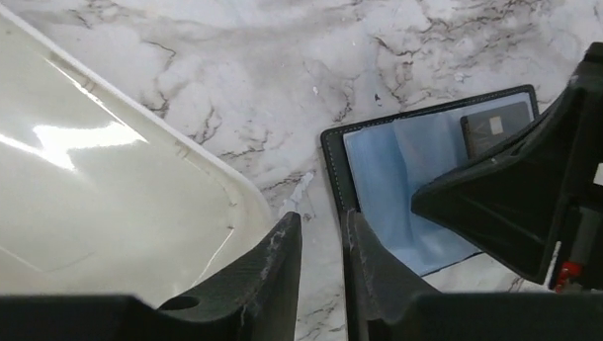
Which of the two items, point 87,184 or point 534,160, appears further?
point 87,184

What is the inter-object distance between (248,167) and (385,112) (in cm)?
9.0

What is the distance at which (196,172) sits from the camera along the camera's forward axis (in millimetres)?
238

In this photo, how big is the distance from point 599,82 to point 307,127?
150 mm

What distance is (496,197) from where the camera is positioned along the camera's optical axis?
0.644ft

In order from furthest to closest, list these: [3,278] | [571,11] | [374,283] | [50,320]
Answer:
[571,11] > [3,278] > [374,283] > [50,320]

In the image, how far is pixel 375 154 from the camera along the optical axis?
25.2 centimetres

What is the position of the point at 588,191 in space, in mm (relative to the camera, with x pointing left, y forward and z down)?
(-113, 157, 8)

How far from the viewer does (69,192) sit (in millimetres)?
225

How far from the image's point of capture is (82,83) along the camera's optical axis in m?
0.225

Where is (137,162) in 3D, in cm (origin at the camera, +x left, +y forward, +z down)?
(8.4, 23.2, -0.4)

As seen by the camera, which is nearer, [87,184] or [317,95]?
[87,184]

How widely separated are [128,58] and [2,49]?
2.14 inches

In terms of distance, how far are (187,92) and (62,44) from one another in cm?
6.2

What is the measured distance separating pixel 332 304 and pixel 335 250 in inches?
1.29

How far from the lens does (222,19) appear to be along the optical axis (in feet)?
0.787

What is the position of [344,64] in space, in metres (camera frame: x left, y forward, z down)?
(-0.026, 0.255, -0.063)

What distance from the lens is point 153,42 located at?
23.3 cm

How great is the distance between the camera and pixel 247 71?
9.58 inches

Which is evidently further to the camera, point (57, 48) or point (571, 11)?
point (571, 11)

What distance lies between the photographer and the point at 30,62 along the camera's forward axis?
0.723 ft

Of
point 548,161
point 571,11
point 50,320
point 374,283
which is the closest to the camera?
point 50,320
